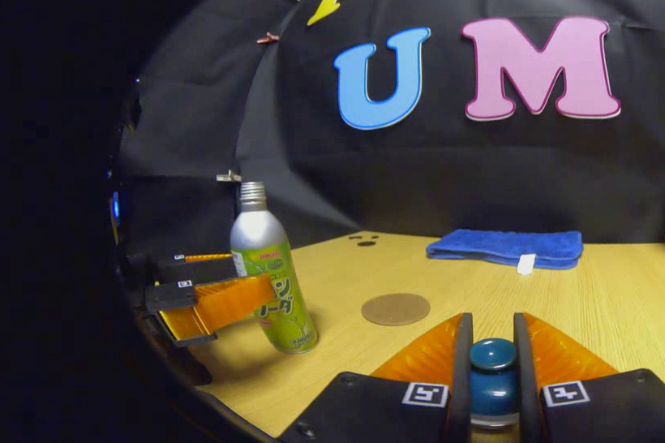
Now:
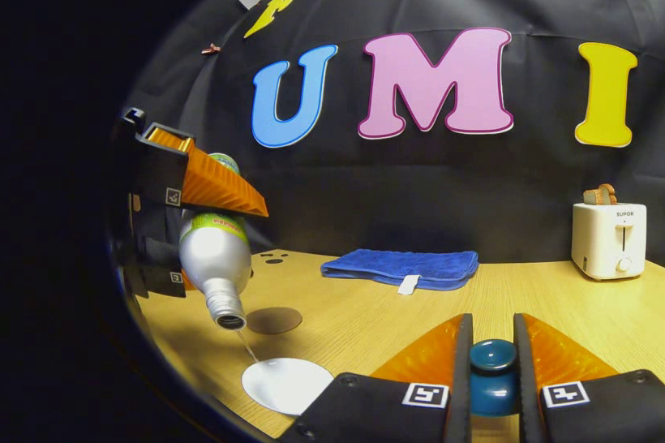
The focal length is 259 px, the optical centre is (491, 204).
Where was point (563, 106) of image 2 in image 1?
[661, 95]
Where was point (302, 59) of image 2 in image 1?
[390, 42]
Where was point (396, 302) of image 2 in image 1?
[520, 282]
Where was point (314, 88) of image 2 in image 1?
[410, 69]
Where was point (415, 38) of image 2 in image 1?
[515, 23]
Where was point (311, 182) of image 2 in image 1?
[412, 164]
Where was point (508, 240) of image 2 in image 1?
[611, 222]
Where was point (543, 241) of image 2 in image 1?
[639, 223]
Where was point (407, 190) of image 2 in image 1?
[517, 171]
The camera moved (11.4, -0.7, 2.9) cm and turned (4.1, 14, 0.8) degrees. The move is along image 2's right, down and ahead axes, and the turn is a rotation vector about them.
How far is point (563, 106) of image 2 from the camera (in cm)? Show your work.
Match in image 1: (661, 95)
Lens distortion: too large to triangulate
Depth ≈ 56.0 cm
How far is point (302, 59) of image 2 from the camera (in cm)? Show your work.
Match in image 1: (390, 42)
Lens distortion: too large to triangulate
Depth ≈ 46.0 cm
